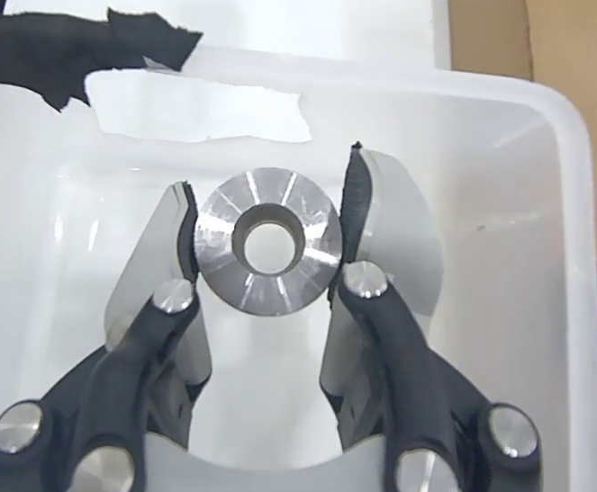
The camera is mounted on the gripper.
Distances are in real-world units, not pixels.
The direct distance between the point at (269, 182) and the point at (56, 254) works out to 13.3 cm.
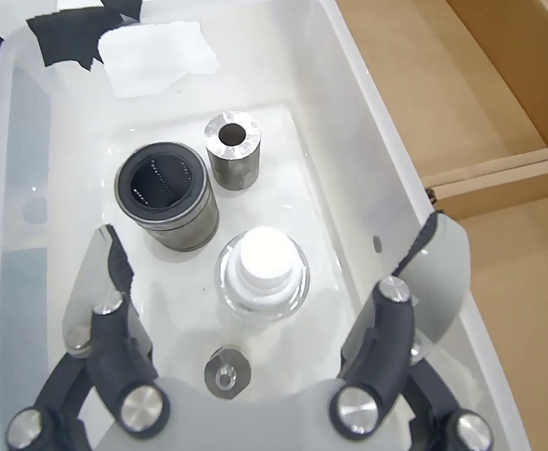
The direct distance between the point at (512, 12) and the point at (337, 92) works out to 24.0 cm.
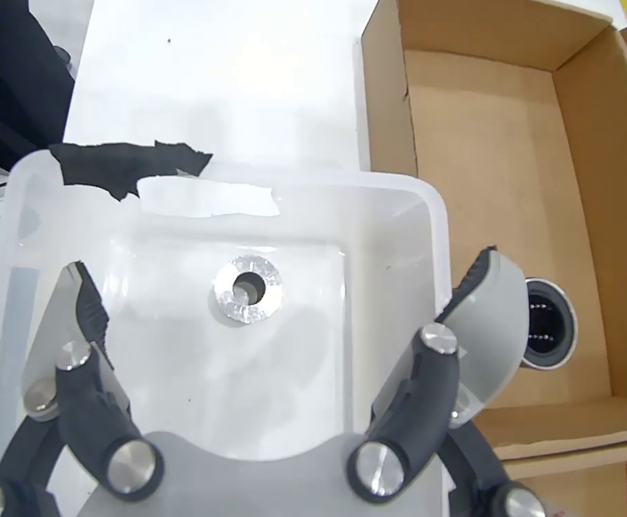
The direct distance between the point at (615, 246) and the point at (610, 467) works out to 17.8 cm.
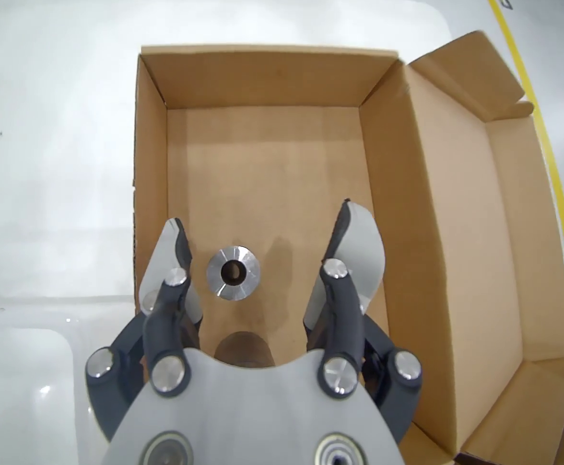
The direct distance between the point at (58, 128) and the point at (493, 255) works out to 44.7 cm.
